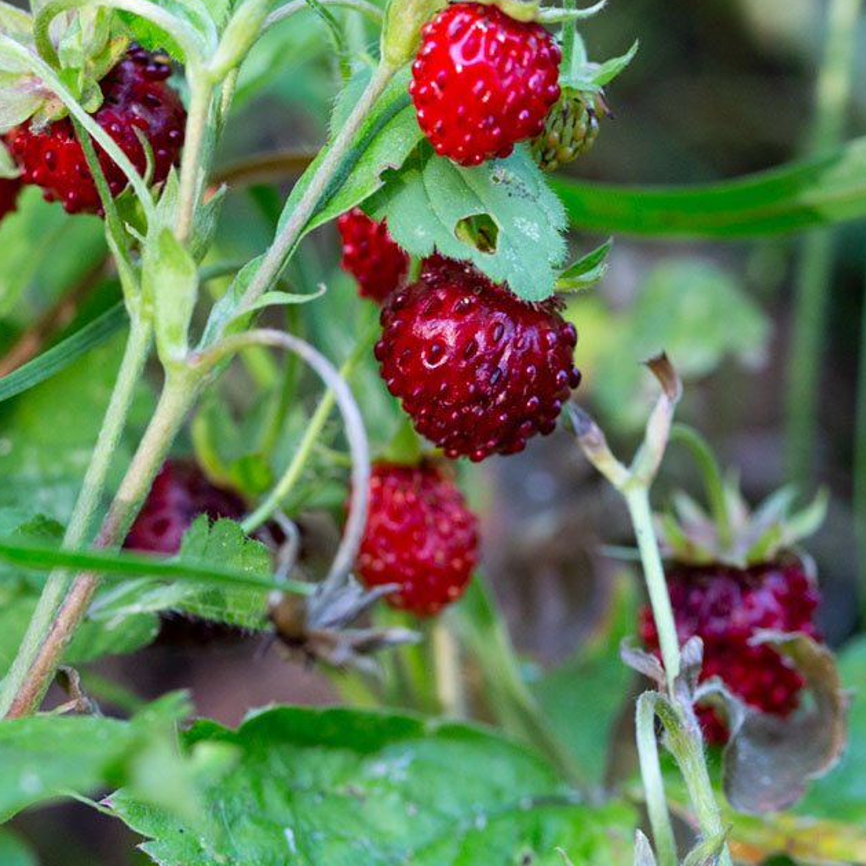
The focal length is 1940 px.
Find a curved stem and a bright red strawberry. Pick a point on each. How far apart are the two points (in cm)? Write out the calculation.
Curved stem: at (84, 504), depth: about 10.7 cm
Bright red strawberry: at (474, 360), depth: about 11.1 cm
Difference in the image plane: about 2.3 cm
Depth difference = 11.1 - 10.7 = 0.4 cm
Total distance = sqrt(difference in the image plane^2 + depth difference^2) = sqrt(2.3^2 + 0.4^2) = 2.3 cm
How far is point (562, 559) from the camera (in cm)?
18.3
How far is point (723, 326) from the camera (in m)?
0.225
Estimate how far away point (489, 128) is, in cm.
10.5
